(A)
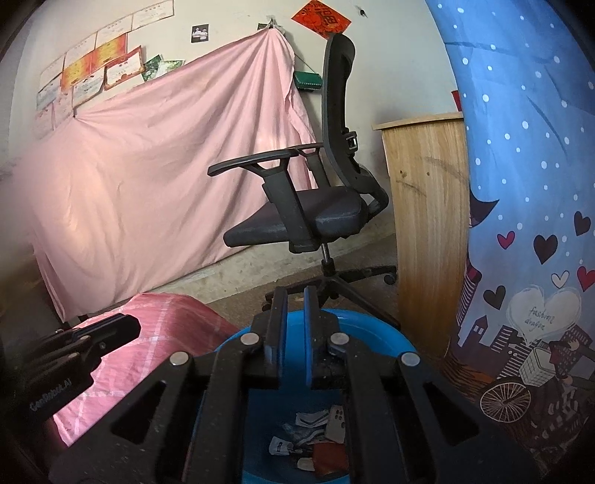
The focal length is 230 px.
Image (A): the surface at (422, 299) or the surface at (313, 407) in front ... the surface at (313, 407)
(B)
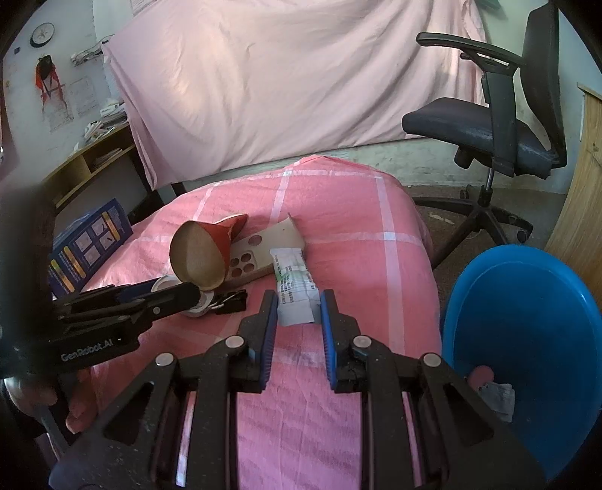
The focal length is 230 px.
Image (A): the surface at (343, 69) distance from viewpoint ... 47.1 centimetres
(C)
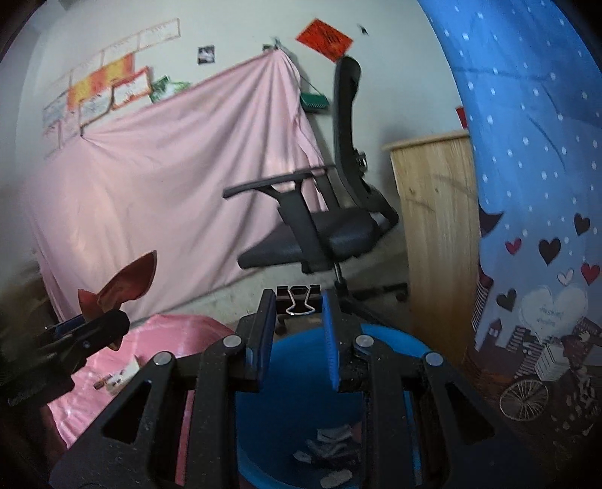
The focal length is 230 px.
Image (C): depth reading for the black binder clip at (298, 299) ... 11.8 centimetres
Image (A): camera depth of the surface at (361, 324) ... 28.2 centimetres
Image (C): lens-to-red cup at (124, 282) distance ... 12.1 centimetres
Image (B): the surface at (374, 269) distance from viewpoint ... 14.5 centimetres
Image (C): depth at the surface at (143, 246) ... 100.6 centimetres
